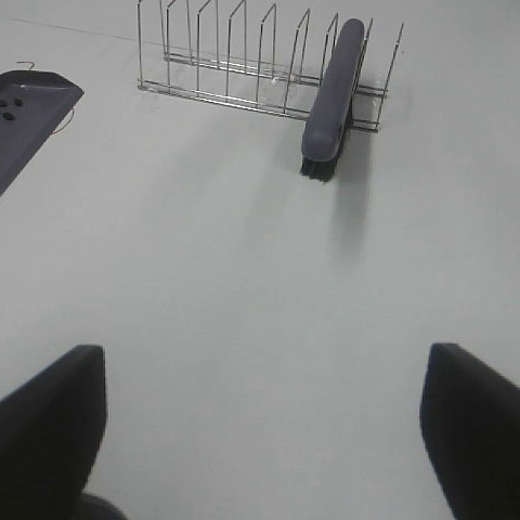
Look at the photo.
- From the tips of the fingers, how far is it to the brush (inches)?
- Distance from the claw tips to the brush is estimated at 15.5 in.
